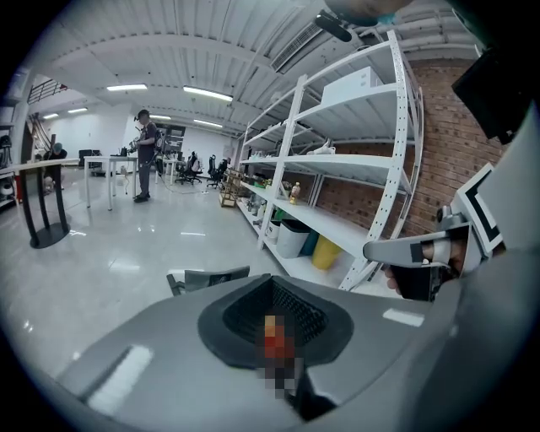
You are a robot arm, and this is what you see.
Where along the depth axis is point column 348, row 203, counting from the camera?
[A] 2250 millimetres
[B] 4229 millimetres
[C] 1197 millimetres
C
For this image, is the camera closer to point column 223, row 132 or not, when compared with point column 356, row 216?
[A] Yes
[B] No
B
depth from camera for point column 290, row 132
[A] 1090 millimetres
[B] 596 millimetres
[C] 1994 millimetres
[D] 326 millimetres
A
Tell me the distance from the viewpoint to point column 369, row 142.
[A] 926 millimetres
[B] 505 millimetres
A
